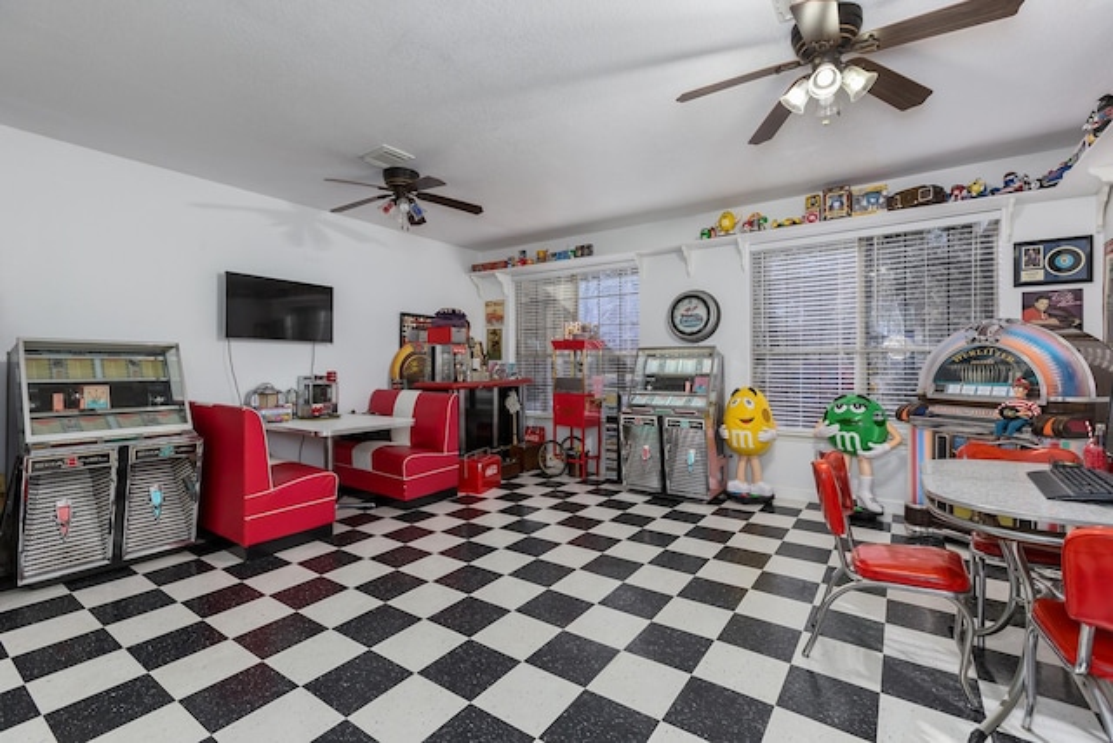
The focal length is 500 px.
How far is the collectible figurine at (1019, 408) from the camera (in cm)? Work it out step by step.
Edges: (1030, 383), (995, 437)
Actual size ≈ 40.3 cm
Size in the image = √((1030 - 995)² + (437 - 383)²) = 64 px
Depth = focal length × actual size / size in the image = 500 × 40.3 / 64 = 314.8 cm
